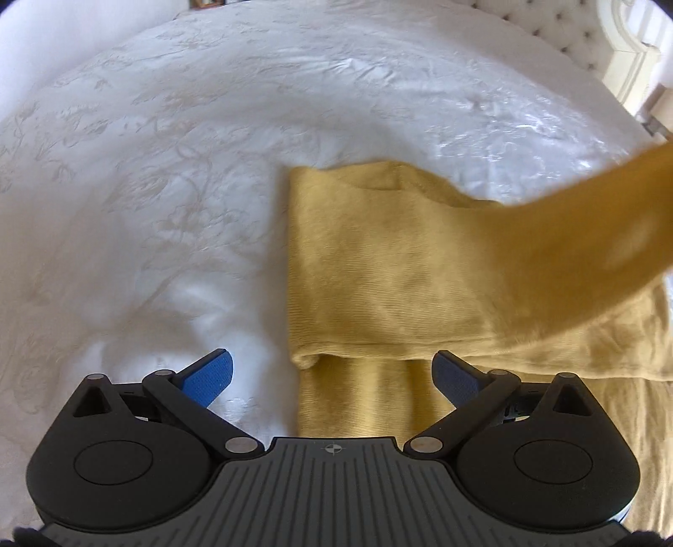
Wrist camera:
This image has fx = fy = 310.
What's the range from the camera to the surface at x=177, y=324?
Around 158 millimeters.

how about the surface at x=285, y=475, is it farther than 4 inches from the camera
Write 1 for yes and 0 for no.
0

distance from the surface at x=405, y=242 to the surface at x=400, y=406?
Around 105 millimeters.

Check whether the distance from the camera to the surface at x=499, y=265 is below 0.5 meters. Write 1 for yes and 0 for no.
1

